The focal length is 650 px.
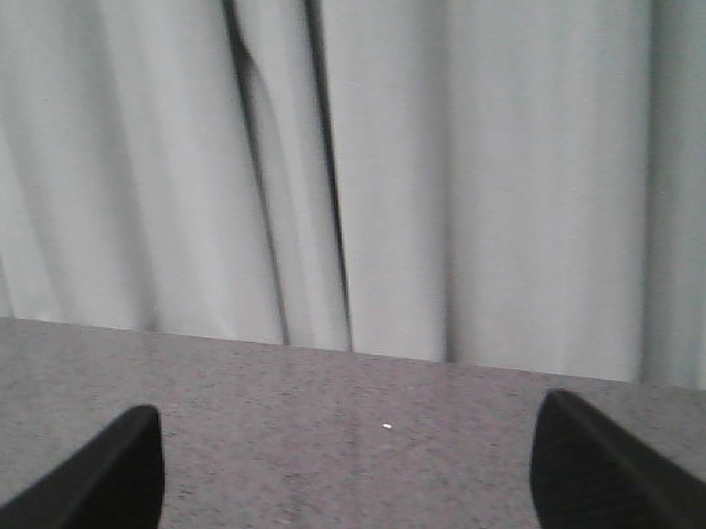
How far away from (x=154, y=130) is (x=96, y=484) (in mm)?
631

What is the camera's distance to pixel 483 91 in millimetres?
550

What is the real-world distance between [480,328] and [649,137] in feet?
0.734

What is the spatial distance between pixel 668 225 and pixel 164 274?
0.514 meters

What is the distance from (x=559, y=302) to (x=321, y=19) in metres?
0.315

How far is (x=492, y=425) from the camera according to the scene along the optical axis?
0.522 m

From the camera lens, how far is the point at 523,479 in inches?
18.19

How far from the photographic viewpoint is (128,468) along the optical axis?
95 millimetres

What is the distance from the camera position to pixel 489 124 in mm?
557

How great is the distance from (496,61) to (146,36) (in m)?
0.326

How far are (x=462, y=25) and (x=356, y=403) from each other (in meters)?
0.329

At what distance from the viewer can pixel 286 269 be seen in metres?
0.659

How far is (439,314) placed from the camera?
0.614 metres

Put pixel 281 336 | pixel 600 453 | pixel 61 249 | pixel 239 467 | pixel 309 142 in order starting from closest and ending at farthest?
pixel 600 453 → pixel 239 467 → pixel 309 142 → pixel 281 336 → pixel 61 249

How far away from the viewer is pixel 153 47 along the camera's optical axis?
0.615 meters

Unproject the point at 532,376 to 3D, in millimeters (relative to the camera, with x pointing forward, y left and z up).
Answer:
(583, -160, -100)

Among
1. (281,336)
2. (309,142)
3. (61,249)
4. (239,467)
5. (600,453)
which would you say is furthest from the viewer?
(61,249)

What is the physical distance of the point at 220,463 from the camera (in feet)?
1.669

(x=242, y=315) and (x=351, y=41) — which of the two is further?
(x=242, y=315)

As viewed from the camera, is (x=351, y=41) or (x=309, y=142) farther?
(x=309, y=142)

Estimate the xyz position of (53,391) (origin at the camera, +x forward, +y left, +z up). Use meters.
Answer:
(0.635, 0.290, -0.123)

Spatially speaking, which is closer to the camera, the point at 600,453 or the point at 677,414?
the point at 600,453

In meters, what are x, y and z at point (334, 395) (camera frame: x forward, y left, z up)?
(0.583, 0.017, -0.118)
